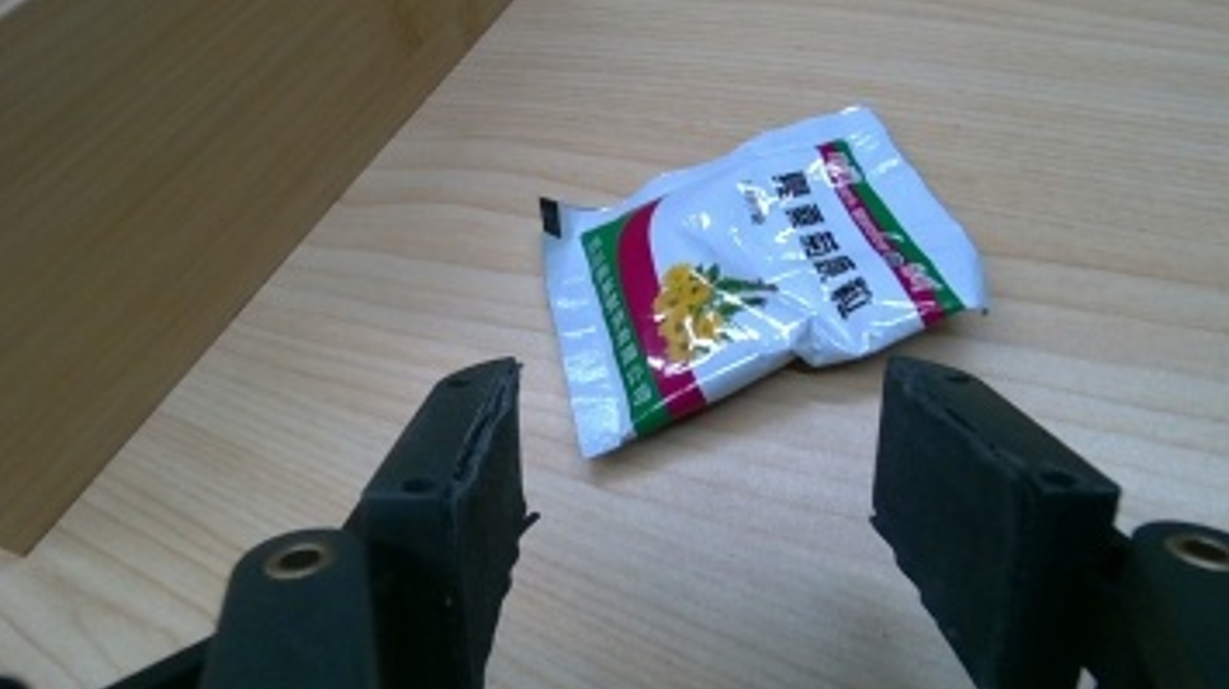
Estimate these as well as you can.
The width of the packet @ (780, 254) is 3.2 inches.
